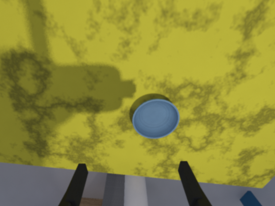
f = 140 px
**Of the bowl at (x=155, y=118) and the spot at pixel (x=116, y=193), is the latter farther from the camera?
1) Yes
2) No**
1

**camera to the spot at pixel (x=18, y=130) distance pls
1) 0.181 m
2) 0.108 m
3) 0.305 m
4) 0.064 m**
3

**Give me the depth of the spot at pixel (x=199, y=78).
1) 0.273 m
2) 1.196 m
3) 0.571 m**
1

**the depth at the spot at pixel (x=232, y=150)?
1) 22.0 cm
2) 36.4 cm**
2

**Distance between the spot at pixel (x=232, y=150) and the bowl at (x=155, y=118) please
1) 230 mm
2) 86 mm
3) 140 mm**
1

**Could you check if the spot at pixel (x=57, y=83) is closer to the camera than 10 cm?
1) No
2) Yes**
1

